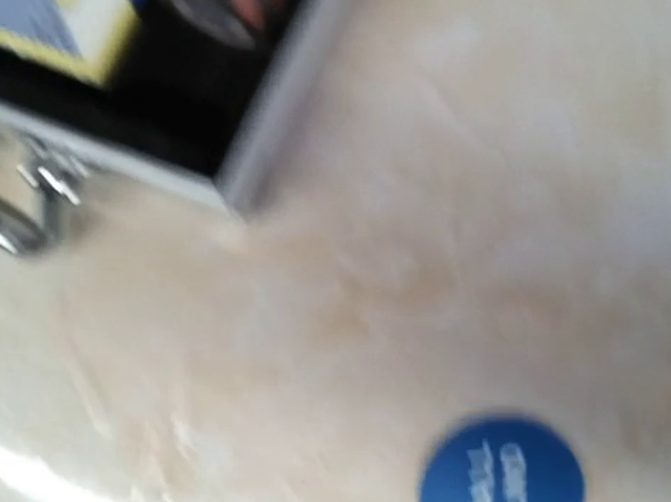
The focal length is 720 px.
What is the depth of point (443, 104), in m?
0.218
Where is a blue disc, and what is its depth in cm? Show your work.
Location: (501, 489)
Edges: (419, 493), (585, 493)
Size in the image = 585 - 419 = 166 px
Physical size ≈ 4.8 cm
Distance from the camera = focal length * physical size / size in the image = 720 * 4.8 / 166 = 20.8 cm
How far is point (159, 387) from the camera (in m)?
0.217
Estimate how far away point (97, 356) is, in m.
0.221
